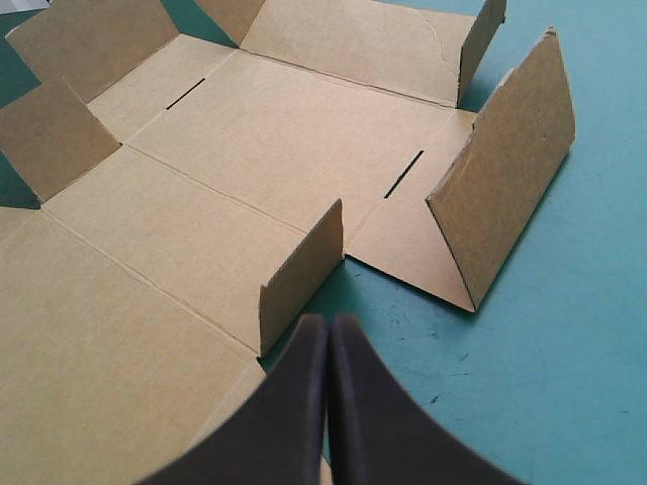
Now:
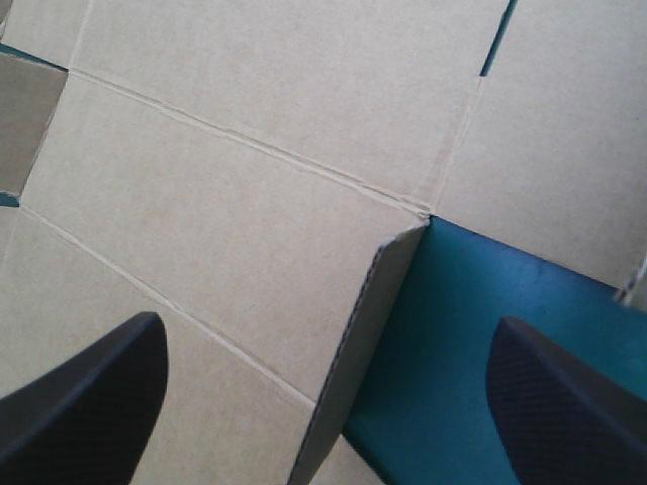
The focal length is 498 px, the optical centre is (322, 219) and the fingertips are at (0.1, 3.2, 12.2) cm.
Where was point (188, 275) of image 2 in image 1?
[172, 268]
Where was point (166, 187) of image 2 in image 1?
[174, 218]
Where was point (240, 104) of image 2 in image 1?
[244, 185]
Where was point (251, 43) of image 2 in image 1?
[261, 160]
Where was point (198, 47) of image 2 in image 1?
[226, 154]
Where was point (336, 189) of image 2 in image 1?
[293, 235]
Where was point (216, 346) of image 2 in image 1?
[180, 311]
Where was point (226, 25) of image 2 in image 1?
[248, 148]
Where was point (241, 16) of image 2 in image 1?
[259, 147]
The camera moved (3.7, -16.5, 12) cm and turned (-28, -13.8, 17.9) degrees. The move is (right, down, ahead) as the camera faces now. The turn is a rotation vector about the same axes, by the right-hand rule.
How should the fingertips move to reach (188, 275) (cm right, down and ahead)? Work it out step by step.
Same point in image 1: (172, 268)
Lens distortion: small
Without the rotation = (172, 268) rotated by (28, 13.8, -17.9) degrees = (275, 47)
Shift in y = 47 − 275 = -228 px
Pixels from centre = 47 − 219 = -172 px
Depth = (focal length × move down − pixels from centre × move ahead) / shift = (498 × (-16.5) − (-172) × 12) / (-228) = (-8217 − (-2064)) / (-228) = -6153 / (-228) = 27.0 cm
Right of the camera = (x − centre x) × depth / focal length = (188 − 322) × 27.0 / 498 = -7.3 cm
Down from the camera = (y − centre y) × depth / focal length = (275 − 219) × 27.0 / 498 = 3.0 cm
Offset = (right, down, depth) − fingertips = (-7.3, 3.0, 27.0) − (0.1, 3.2, 12.2) = (-7.4, -0.2, 14.8) cm
Between the fingers? no
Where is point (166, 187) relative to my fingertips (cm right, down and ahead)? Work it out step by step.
Same point in image 1: (174, 218)
Lens distortion: small
Without the rotation = (174, 218) rotated by (28, 13.8, -17.9) degrees = (257, -5)
Shift in y = -5 − 187 = -192 px
Pixels from centre = -5 − 219 = -224 px
Depth = (focal length × move down − pixels from centre × move ahead) / shift = (498 × (-16.5) − (-224) × 12) / (-192) = (-8217 − (-2688)) / (-192) = -5529 / (-192) = 28.8 cm
Right of the camera = (x − centre x) × depth / focal length = (166 − 322) × 28.8 / 498 = -9.0 cm
Down from the camera = (y − centre y) × depth / focal length = (187 − 219) × 28.8 / 498 = -1.9 cm
Offset = (right, down, depth) − fingertips = (-9.0, -1.9, 28.8) − (0.1, 3.2, 12.2) = (-9.1, -5.1, 16.6) cm
Between the fingers? no
